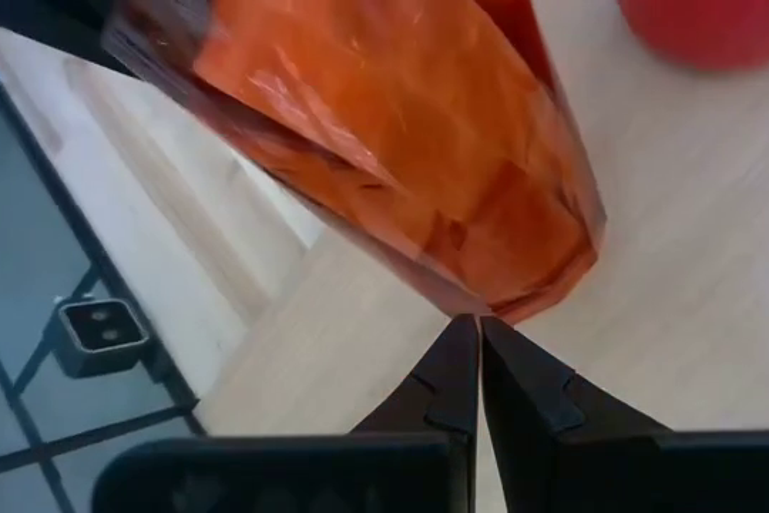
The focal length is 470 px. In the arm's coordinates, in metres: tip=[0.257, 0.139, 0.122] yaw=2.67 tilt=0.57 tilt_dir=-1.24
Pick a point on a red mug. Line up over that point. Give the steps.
Red mug: pixel (717, 34)
Where the gripper would land: (560, 306)
Error right in the picture ≈ 0.055 m
Error up in the picture ≈ 0.090 m
Picture right, in the arm's axes = (cos(yaw), sin(yaw)) = (cos(2.67), sin(2.67)) = (-0.891, 0.454)
Picture up, in the arm's axes = (-sin(yaw), cos(yaw)) = (-0.454, -0.891)
Move = error right × picture right + error up × picture up = 0.055 × (-0.891, 0.454) + 0.090 × (-0.454, -0.891) = (-0.090, -0.055) m
Goal = tip + move = (0.257, 0.139) + (-0.090, -0.055) = (0.167, 0.084) m
Length of the move = √((-0.090)² + (-0.055)²) = 0.105 m
Lined up already (within 0.02 m)? 0.105 ≥ 0.02, so no
